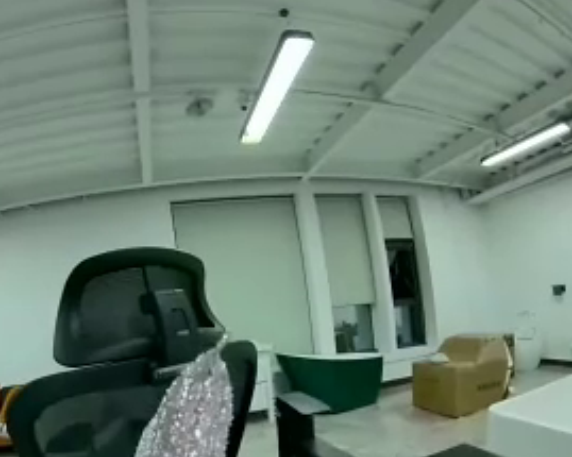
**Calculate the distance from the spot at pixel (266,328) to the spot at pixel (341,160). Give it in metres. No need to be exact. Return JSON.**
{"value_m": 2.3}

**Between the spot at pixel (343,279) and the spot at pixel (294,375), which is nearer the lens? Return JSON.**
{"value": "spot at pixel (294,375)"}

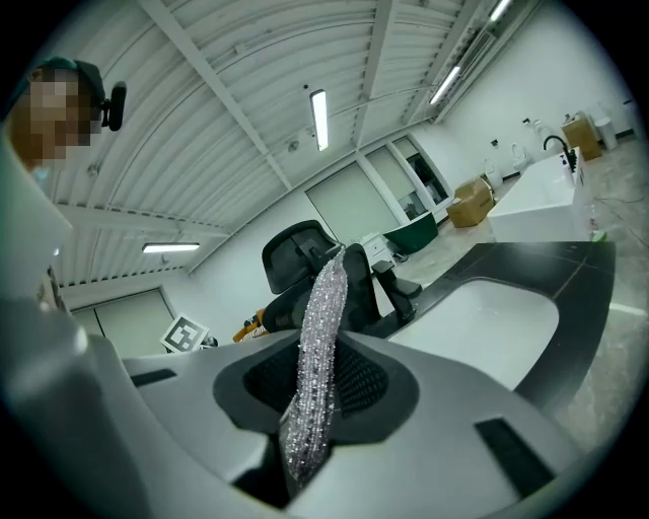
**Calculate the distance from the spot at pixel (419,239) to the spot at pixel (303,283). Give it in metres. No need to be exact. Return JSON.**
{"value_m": 3.1}

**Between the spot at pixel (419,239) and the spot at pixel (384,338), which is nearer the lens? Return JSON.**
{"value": "spot at pixel (384,338)"}

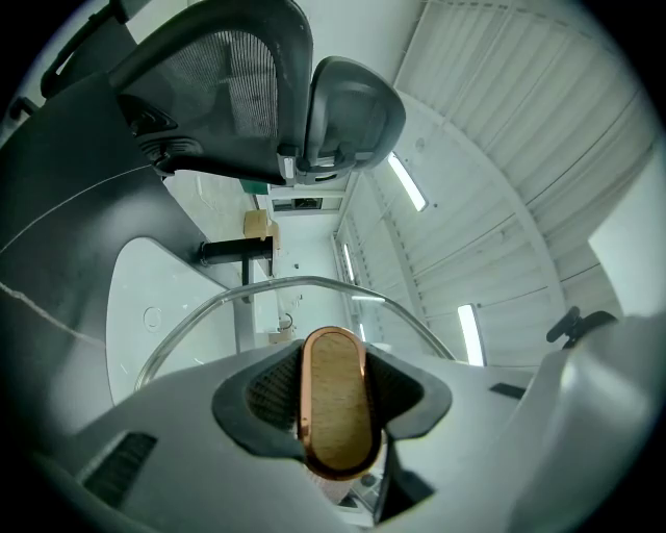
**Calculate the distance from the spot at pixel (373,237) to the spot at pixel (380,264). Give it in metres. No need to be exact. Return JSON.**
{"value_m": 0.7}

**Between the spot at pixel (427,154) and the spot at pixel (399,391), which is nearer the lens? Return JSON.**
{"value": "spot at pixel (399,391)"}

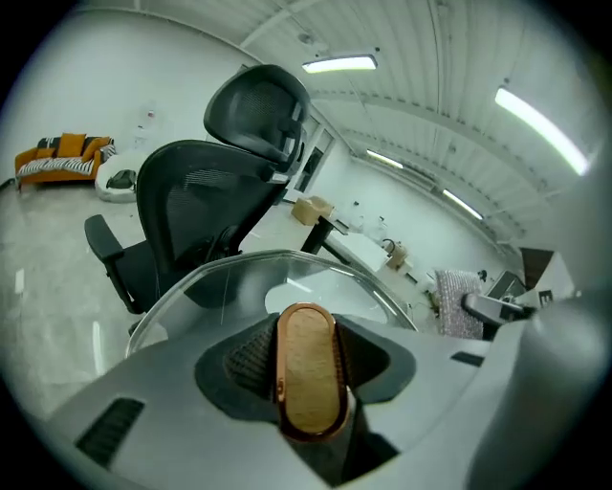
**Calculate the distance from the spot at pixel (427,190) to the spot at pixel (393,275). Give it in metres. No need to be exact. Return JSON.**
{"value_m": 2.7}

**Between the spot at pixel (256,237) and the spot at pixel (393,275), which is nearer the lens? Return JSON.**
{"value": "spot at pixel (256,237)"}

